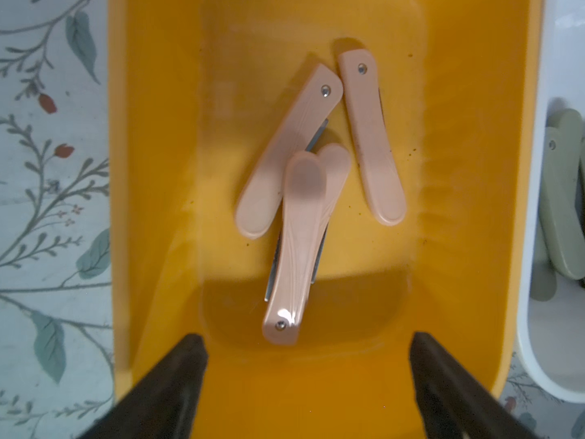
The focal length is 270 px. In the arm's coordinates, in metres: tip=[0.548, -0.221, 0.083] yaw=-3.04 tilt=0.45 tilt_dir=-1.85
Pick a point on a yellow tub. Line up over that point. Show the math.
Yellow tub: at (225, 23)
Going straight down, the gripper lands at: (297, 290)
Offset right in the image ≈ -0.034 m
Offset up in the image ≈ 0.130 m
Image right, in the arm's axes = (cos(yaw), sin(yaw)) = (cos(-3.04), sin(-3.04)) = (-0.995, -0.101)
Image up, in the arm's axes = (-sin(yaw), cos(yaw)) = (0.101, -0.995)
Move = offset right × image right + offset up × image up = -0.034 × (-0.995, -0.101) + 0.130 × (0.101, -0.995) = (0.047, -0.126) m
Goal = tip + move = (0.548, -0.221) + (0.047, -0.126) = (0.595, -0.347) m
Distance to move = √(0.047² + (-0.126)²) = 0.134 m
Lined up before the move (within 0.02 m)? 0.134 ≥ 0.02, so no
